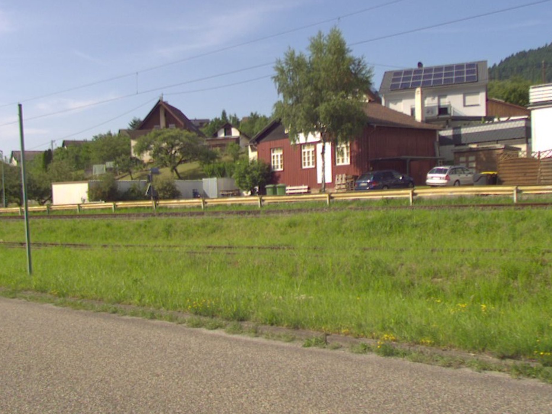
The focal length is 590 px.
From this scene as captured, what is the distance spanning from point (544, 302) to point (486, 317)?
1.38 m

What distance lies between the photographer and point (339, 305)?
7.98 meters

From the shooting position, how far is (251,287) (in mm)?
10009

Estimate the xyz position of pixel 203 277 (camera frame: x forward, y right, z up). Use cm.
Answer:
(1146, -143, -134)

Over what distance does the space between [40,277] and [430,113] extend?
48.3 meters

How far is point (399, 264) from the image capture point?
1013cm

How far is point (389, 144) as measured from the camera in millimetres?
44833

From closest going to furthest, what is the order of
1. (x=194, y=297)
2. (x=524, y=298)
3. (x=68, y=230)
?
1. (x=524, y=298)
2. (x=194, y=297)
3. (x=68, y=230)

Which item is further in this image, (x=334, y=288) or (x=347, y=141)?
(x=347, y=141)

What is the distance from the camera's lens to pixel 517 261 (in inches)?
367

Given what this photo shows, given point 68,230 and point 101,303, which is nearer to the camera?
point 101,303

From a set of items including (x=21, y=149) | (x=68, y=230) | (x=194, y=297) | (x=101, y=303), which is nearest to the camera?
(x=194, y=297)

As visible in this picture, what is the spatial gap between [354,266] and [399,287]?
119 centimetres

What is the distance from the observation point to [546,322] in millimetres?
6740

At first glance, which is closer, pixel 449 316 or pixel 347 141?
pixel 449 316

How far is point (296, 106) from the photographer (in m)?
40.5

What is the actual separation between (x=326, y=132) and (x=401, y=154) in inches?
299

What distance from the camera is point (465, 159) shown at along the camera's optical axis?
1731 inches

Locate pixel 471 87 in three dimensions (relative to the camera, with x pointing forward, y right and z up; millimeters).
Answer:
(56702, 18145, 10821)

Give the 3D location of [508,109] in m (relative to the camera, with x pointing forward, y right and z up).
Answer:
(75.33, 28.57, 11.77)

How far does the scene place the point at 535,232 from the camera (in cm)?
1358

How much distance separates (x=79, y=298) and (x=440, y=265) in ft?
19.8

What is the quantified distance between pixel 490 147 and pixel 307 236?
113 feet
